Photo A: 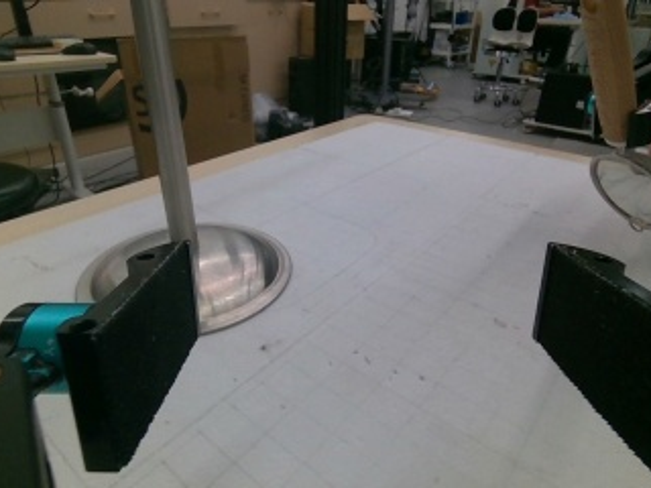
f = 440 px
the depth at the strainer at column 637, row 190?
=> 31.3 cm.
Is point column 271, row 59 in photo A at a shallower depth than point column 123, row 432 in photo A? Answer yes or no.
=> No.
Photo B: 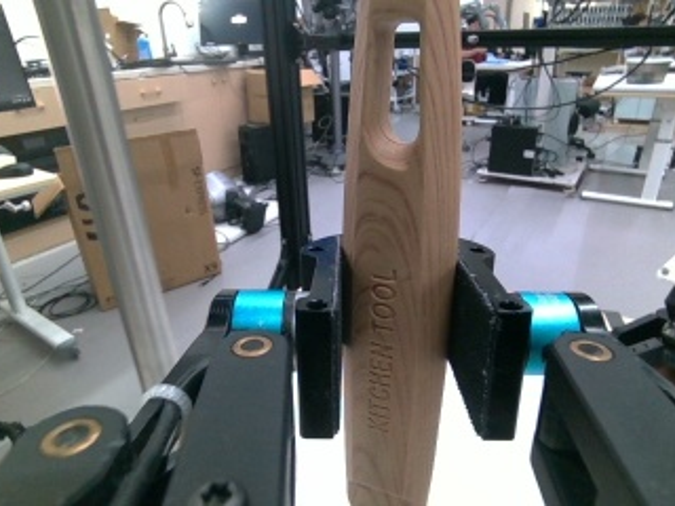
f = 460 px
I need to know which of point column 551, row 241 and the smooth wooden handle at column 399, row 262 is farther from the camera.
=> Point column 551, row 241.
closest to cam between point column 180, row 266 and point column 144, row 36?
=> Point column 180, row 266.
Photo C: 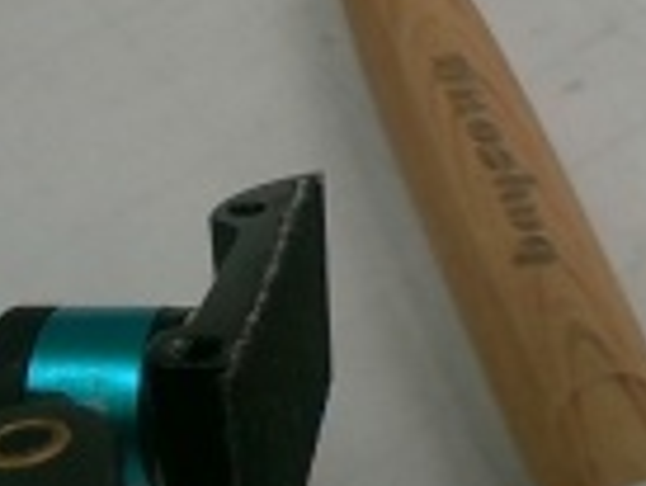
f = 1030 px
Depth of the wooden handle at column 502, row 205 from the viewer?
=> 13.9 cm.
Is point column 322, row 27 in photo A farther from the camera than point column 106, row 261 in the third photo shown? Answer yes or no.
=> Yes.
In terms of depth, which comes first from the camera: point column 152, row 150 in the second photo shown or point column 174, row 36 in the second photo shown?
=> Point column 152, row 150 in the second photo shown.
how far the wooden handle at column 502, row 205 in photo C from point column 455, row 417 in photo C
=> 3.0 cm.
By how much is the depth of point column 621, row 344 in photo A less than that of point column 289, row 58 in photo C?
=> 10.8 cm.
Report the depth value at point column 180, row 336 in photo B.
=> 169.2 cm.
